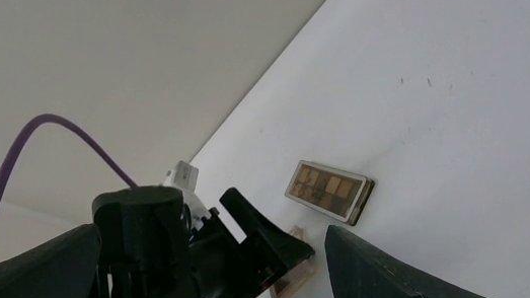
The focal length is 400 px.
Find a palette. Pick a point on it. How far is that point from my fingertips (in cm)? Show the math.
Where the fingertips would meet: at (210, 236), depth ≈ 14.9 cm
Palette: at (336, 193), depth ≈ 43.5 cm
Forward = object depth - fingertip depth = 43.5 - 14.9 = 28.6 cm
Right of the fingertips ≈ 12.7 cm
Down from the fingertips ≈ -1.0 cm
Straight-line distance = √(forward² + right² + down²) = √(28.6² + 12.7² + (-1.0)²) = 31.3 cm
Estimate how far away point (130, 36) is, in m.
0.710
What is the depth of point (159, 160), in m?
0.939
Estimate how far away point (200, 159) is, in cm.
88.3
